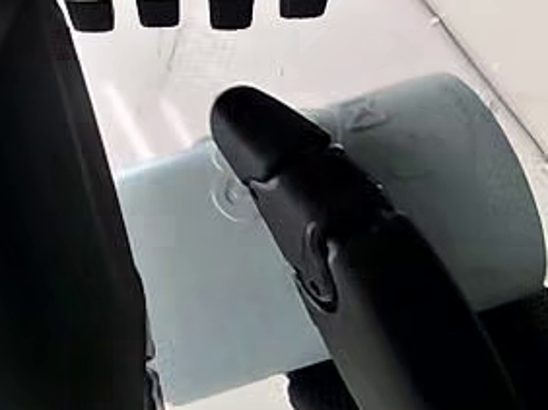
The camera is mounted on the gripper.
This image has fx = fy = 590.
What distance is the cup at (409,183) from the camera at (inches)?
The camera is 6.6 inches from the cup at (409,183).
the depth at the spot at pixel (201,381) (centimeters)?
17.9 centimeters or so.
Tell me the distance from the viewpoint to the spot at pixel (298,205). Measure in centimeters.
12.9 centimeters or so.
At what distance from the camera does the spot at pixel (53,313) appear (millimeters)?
59 millimeters from the camera.
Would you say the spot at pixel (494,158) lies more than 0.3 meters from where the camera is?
no
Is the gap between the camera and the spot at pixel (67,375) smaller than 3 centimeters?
no
